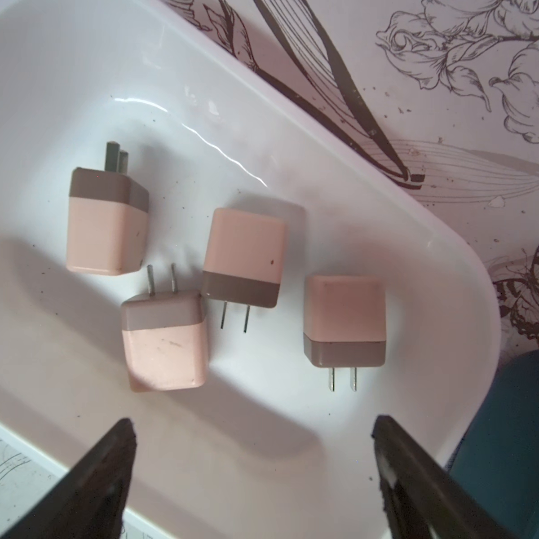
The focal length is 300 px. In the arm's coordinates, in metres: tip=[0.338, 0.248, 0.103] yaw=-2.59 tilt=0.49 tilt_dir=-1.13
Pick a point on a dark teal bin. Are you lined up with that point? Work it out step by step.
Dark teal bin: pixel (531, 419)
Where the gripper would land: (248, 355)
Gap right in the image: about 0.144 m
Gap up in the image: about -0.022 m
Image right, in the arm's axes = (cos(yaw), sin(yaw)) = (cos(-2.59), sin(-2.59)) = (-0.852, -0.524)
Image up, in the arm's axes = (-sin(yaw), cos(yaw)) = (0.524, -0.852)
Move = gap right * image right + gap up * image up = 0.144 * (-0.852, -0.524) + (-0.022) * (0.524, -0.852) = (-0.134, -0.057) m
Target = tip + move = (0.338, 0.248) + (-0.134, -0.057) = (0.204, 0.191) m
Distance to move = sqrt((-0.134)^2 + (-0.057)^2) = 0.146 m
Lined up (within 0.02 m)? 0.146 >= 0.02, so no
